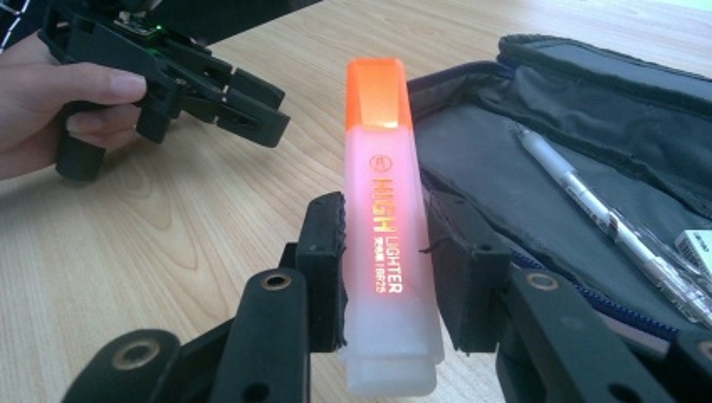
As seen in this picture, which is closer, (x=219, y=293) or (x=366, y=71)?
(x=366, y=71)

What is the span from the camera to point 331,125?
0.276 m

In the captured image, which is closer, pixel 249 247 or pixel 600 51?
pixel 249 247

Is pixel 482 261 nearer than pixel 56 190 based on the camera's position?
Yes

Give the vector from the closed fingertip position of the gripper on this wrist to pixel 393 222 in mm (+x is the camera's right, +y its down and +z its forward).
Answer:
(1, -1, -15)

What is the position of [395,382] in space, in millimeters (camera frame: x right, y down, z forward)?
(9, 40, 80)

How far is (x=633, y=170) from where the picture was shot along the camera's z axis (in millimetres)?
208

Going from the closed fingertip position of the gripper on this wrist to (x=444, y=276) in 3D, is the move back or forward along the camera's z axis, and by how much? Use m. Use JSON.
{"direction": "back", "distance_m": 0.028}

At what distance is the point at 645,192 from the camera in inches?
7.79

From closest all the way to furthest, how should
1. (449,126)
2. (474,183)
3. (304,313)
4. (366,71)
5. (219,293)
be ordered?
(304,313) < (366,71) < (219,293) < (474,183) < (449,126)

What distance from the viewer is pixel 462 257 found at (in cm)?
7.5

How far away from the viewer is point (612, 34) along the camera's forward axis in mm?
336

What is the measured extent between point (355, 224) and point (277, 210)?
13.4cm

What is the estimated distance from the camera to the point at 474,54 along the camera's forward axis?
1.088 ft

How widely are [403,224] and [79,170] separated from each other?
0.796ft

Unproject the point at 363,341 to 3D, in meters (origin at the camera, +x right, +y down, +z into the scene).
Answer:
(0.002, 0.031, 0.081)

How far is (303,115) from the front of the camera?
289 mm

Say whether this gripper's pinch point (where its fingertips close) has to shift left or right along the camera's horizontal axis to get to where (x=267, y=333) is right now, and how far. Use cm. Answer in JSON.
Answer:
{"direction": "left", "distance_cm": 2.2}

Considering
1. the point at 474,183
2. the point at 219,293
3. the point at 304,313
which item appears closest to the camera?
the point at 304,313

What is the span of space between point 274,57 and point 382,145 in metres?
0.282

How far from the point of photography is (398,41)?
36.1 centimetres

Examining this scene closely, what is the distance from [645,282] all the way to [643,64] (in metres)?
0.188

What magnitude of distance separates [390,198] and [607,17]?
0.395 meters

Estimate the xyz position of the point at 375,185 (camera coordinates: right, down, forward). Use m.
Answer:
(0.006, -0.005, 0.108)

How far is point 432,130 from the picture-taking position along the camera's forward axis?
0.793 ft

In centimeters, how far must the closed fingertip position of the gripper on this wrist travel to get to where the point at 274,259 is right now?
10.4

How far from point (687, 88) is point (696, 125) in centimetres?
2.8
